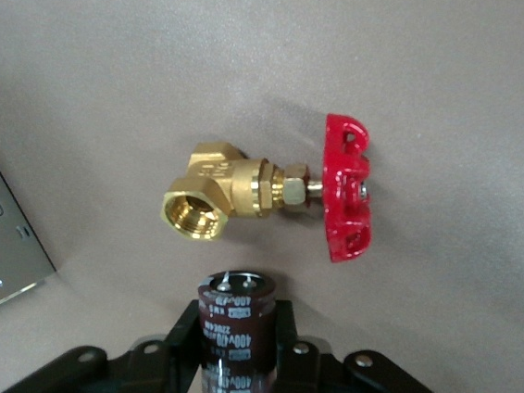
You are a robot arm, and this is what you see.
Q1. Suppose the red handle gets flicked horizontally so it crosses the whole picture before leaving. Does it go right or left?
A1. left

Q2. With x counting up from the image's left edge, would assigning the valve's x to the red handle by mistake give an x that is too large or too small?
A2. too small

